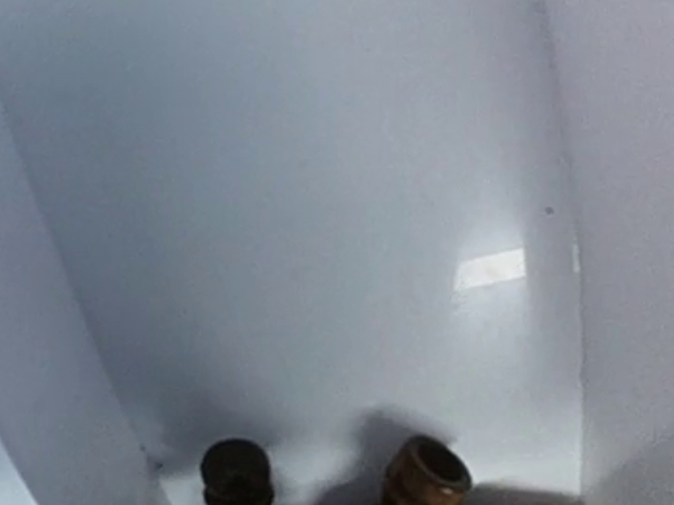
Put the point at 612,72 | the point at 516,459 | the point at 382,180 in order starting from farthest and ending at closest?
the point at 516,459 > the point at 382,180 > the point at 612,72

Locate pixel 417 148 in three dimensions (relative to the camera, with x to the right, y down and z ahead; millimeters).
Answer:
(11, -14, 88)

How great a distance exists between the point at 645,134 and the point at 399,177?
35 mm

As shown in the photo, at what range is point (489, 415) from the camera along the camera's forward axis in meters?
0.106

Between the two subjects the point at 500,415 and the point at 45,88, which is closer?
the point at 45,88

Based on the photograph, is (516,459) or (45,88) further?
(516,459)

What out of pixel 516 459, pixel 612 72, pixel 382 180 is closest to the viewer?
pixel 612 72

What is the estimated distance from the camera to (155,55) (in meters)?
0.081

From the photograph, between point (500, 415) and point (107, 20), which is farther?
point (500, 415)

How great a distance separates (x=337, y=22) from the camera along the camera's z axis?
81 millimetres

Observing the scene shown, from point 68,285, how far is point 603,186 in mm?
78

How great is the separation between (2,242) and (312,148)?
0.142ft

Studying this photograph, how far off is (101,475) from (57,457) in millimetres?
12

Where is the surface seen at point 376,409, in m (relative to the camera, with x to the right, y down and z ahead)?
(0.007, 0.025, 0.104)

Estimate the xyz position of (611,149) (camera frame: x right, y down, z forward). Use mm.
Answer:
(34, -13, 76)

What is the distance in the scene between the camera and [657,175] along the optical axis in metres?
0.066

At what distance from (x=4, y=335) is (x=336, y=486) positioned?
63 mm

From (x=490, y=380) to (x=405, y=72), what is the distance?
0.051m

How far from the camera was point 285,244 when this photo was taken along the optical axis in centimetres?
9.3

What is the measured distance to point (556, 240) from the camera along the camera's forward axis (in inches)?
3.76

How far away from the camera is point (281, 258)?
94 millimetres

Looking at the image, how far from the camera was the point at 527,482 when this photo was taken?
0.370 feet

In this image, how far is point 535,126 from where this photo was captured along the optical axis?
89 millimetres
